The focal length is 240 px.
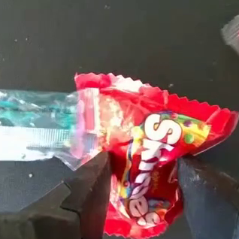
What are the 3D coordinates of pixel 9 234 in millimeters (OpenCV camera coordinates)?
(-16, 16, 35)

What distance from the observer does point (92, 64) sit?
0.379ft

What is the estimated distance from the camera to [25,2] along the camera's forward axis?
0.115m

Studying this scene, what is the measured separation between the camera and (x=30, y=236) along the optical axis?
3.5 cm

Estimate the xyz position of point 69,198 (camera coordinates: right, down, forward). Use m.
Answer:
(-0.013, 0.021, 0.064)

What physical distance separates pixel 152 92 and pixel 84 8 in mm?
53

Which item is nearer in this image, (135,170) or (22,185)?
(135,170)

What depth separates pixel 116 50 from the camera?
4.55 inches

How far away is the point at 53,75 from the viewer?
0.380ft

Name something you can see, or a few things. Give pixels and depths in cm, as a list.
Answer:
- red candy [148,165]: 9.6 cm

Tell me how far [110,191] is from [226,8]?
3.94 inches

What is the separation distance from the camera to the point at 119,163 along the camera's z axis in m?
0.099

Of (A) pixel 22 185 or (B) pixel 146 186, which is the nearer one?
(B) pixel 146 186

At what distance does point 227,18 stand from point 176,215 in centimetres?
9.4

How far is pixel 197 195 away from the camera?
8.0 centimetres

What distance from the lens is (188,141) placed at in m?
0.095

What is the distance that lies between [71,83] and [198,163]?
0.219ft
